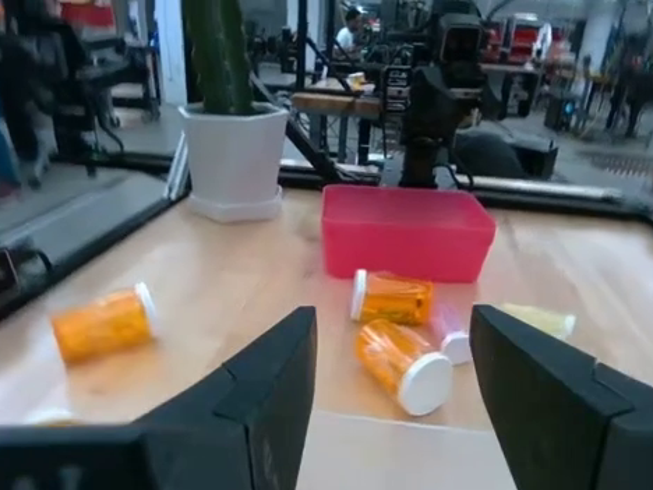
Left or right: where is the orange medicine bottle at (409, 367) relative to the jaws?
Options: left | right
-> right
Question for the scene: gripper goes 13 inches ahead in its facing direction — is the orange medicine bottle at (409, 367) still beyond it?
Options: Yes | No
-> No
